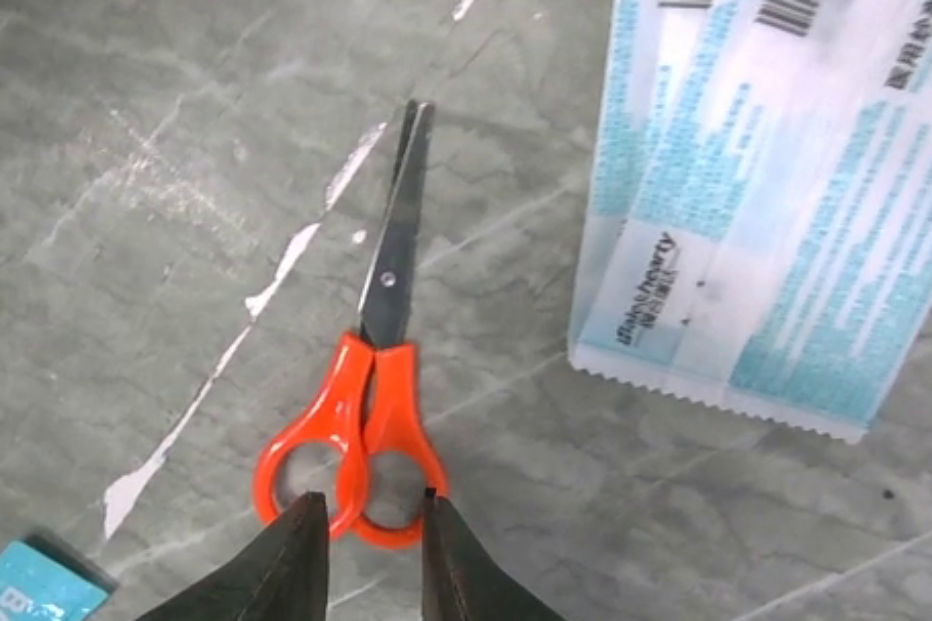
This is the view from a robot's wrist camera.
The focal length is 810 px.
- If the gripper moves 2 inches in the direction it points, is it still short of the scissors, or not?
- No.
